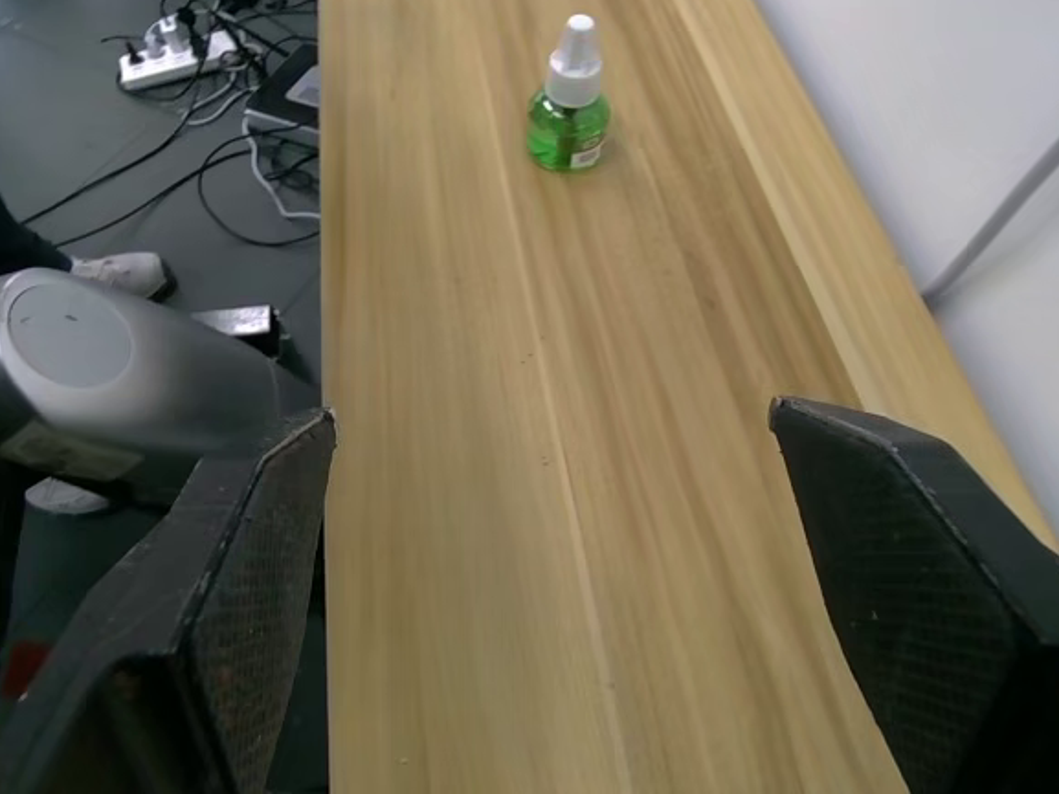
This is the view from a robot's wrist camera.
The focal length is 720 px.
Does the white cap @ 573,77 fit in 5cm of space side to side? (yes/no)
Yes.

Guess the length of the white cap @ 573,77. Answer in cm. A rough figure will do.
around 5cm

